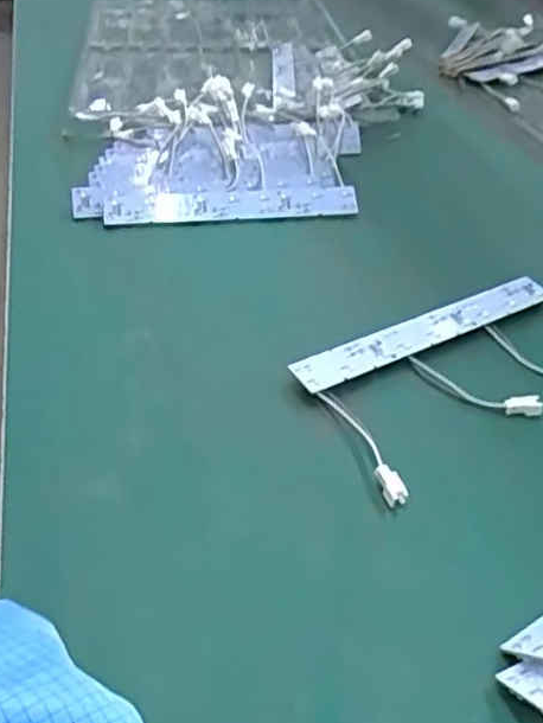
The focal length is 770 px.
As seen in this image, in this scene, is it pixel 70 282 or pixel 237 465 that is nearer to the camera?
pixel 237 465

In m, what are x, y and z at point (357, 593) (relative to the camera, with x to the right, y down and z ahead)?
(0.036, 0.098, 0.341)

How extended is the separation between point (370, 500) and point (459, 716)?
10.3 centimetres

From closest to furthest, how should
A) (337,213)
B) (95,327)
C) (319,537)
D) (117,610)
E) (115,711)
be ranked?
(115,711) < (117,610) < (319,537) < (95,327) < (337,213)

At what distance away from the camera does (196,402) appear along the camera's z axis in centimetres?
42.8

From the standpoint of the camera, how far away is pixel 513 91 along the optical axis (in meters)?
0.845

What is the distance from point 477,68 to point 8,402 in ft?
2.312

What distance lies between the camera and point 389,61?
78.0 centimetres

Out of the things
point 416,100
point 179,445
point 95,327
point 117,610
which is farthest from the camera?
point 416,100

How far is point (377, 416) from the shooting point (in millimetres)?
422

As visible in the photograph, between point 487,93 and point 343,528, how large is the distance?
64.8 centimetres

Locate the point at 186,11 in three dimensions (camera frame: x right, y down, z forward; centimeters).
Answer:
(-11.8, -49.1, 104.4)

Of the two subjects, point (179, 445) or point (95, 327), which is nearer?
point (179, 445)

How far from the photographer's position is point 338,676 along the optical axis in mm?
313

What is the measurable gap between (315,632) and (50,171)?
18.39 inches

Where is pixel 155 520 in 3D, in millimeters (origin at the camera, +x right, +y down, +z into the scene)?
(-53, 72, 353)

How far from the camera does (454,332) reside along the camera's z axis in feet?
1.577

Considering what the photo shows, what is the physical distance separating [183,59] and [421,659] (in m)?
0.756

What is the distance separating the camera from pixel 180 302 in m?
0.510

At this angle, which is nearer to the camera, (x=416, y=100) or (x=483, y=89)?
(x=416, y=100)

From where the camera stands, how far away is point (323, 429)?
416mm

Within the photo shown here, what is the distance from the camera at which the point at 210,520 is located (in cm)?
35.7

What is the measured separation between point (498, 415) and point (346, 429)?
0.087 metres
